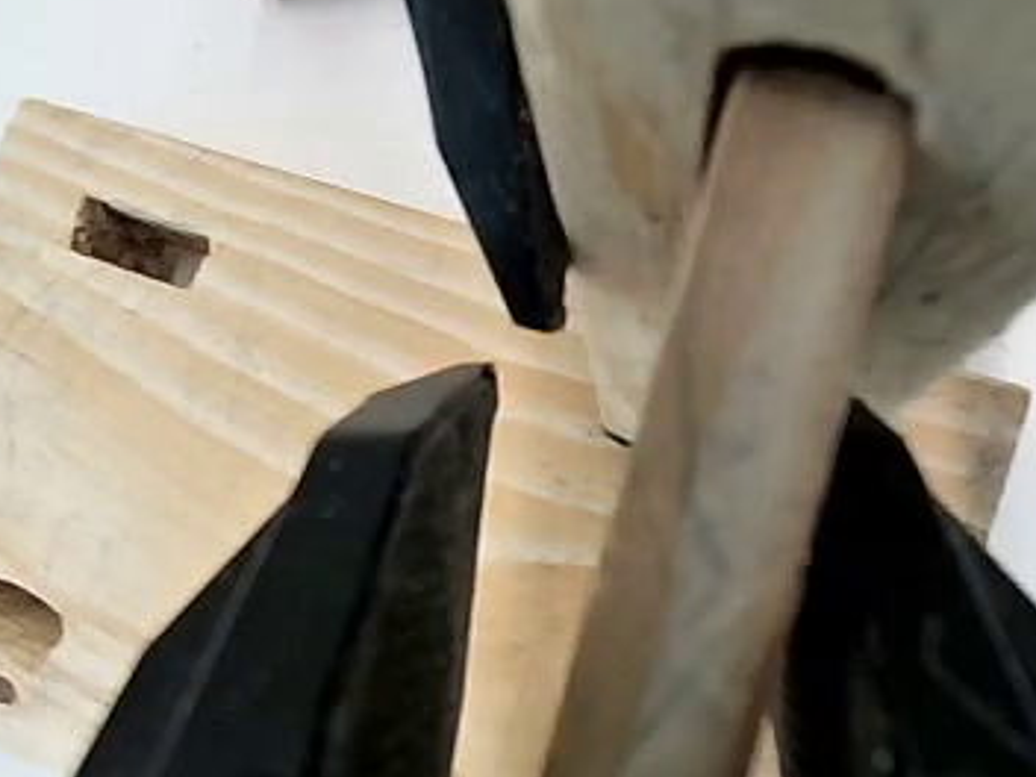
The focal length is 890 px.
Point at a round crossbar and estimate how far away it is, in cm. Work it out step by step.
Pixel: (757, 239)
Edge pixels: (618, 496), (809, 547)
Size in the image = √((809 - 618)² + (547 - 496)²) = 198 px
Actual size ≈ 1.2 cm
Distance = focal length · actual size / size in the image = 890 · 1.2 / 198 = 5.4 cm
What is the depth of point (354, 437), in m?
0.07
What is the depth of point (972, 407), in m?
0.13
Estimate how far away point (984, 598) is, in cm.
6.4
